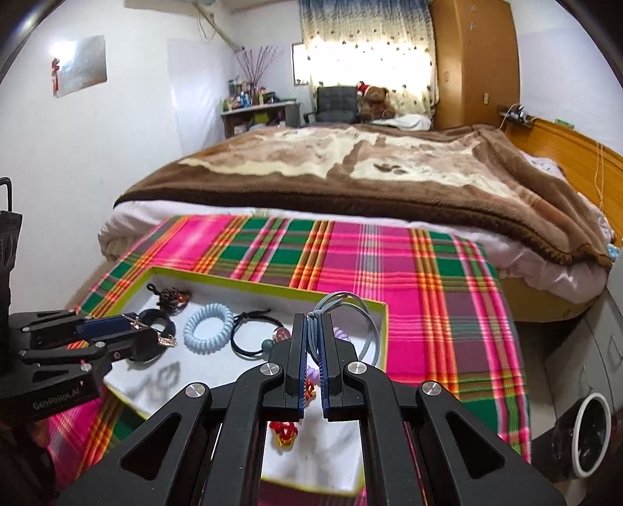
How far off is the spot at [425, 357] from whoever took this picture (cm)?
17.7
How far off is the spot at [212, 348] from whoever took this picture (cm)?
19.6
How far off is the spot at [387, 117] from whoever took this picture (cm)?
194.3
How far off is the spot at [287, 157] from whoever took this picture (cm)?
86.8
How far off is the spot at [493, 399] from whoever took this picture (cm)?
13.0
